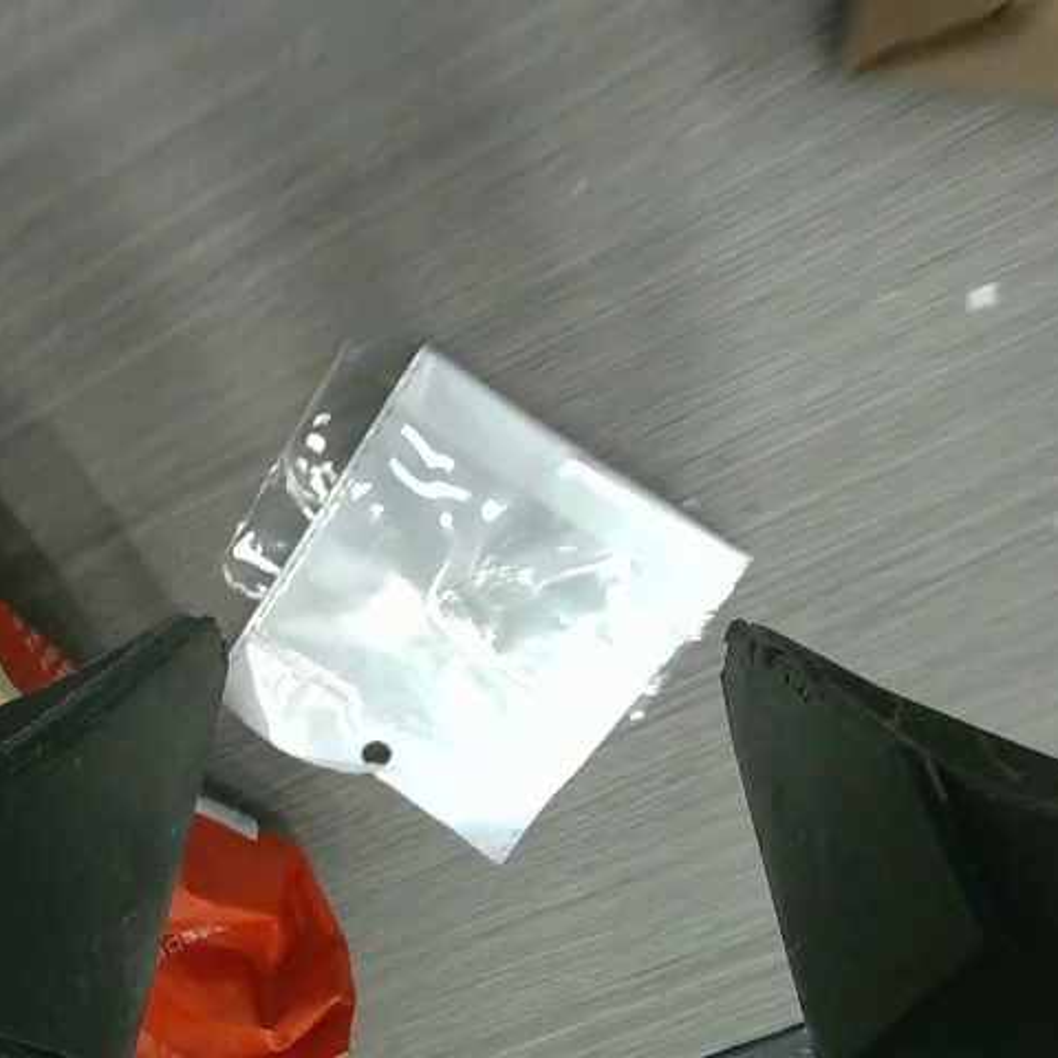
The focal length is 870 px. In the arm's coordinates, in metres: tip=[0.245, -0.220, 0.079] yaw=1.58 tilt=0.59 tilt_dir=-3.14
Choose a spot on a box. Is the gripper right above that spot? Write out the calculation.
Box: pixel (977, 56)
Going straight down, the gripper lands at: (473, 533)
Gap right in the picture: about 0.098 m
Gap up in the picture: about 0.102 m
Picture right, in the arm's axes = (cos(yaw), sin(yaw)) = (cos(1.58), sin(1.58)) = (-0.009, 1.000)
Picture up, in the arm's axes = (-sin(yaw), cos(yaw)) = (-1.000, -0.009)
Move = gap right * picture right + gap up * picture up = 0.098 * (-0.009, 1.000) + 0.102 * (-1.000, -0.009) = (-0.103, 0.097) m
New position = tip + move = (0.245, -0.220) + (-0.103, 0.097) = (0.142, -0.123) m
Length of the move = sqrt((-0.103)^2 + 0.097^2) = 0.141 m
Lined up (within 0.02 m)? 0.141 >= 0.02, so no
